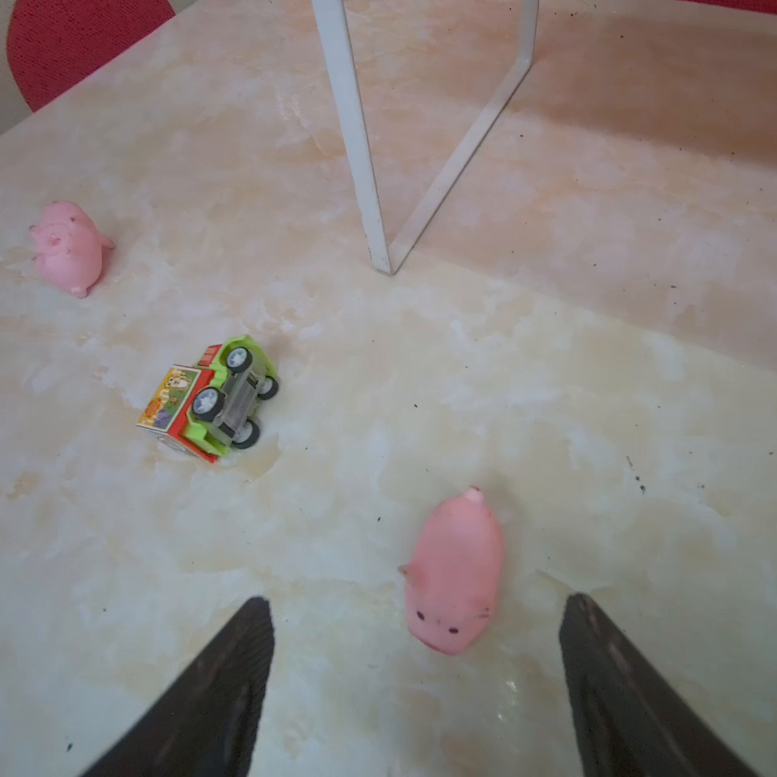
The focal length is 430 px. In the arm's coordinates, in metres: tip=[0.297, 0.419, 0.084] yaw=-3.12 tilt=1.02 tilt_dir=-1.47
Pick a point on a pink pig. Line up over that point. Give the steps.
Pink pig: pixel (450, 570)
Going straight down, the gripper lands at: (435, 636)
Offset right in the image ≈ 0.005 m
Offset up in the image ≈ 0.018 m
Image right, in the arm's axes = (cos(yaw), sin(yaw)) = (cos(-3.12), sin(-3.12)) = (-1.000, -0.022)
Image up, in the arm's axes = (-sin(yaw), cos(yaw)) = (0.022, -1.000)
Move = offset right · image right + offset up · image up = 0.005 · (-1.000, -0.022) + 0.018 · (0.022, -1.000) = (-0.005, -0.018) m
New position = tip + move = (0.297, 0.419) + (-0.005, -0.018) = (0.292, 0.401) m
Distance to move = √((-0.005)² + (-0.018)²) = 0.019 m
Lined up before the move (within 0.02 m)? 0.019 < 0.02, so yes
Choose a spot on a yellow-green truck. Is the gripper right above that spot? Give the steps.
Yellow-green truck: pixel (218, 405)
Going straight down, the gripper lands at: (435, 636)
Offset right in the image ≈ -0.085 m
Offset up in the image ≈ 0.075 m
Image right, in the arm's axes = (cos(yaw), sin(yaw)) = (cos(-3.12), sin(-3.12)) = (-1.000, -0.022)
Image up, in the arm's axes = (-sin(yaw), cos(yaw)) = (0.022, -1.000)
Move = offset right · image right + offset up · image up = -0.085 · (-1.000, -0.022) + 0.075 · (0.022, -1.000) = (0.087, -0.073) m
New position = tip + move = (0.297, 0.419) + (0.087, -0.073) = (0.384, 0.346) m
Distance to move = √(0.087² + (-0.073)²) = 0.114 m
Lined up (within 0.02 m)? 0.114 ≥ 0.02, so no
